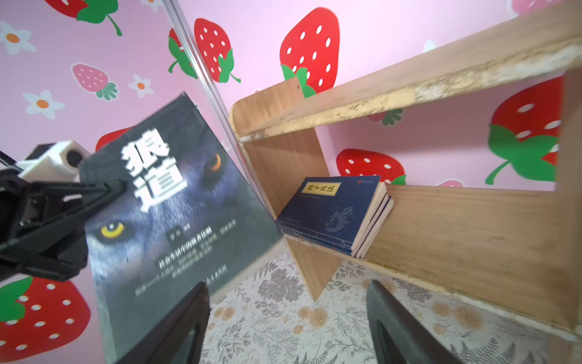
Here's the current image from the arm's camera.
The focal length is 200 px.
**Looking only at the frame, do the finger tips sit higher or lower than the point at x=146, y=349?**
Higher.

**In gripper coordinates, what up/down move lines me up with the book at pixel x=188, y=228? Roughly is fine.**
Down: 0.03 m.

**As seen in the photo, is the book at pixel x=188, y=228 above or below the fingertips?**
Above.

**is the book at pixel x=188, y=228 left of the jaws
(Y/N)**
Y

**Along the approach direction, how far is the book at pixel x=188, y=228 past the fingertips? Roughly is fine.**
Approx. 0.08 m.

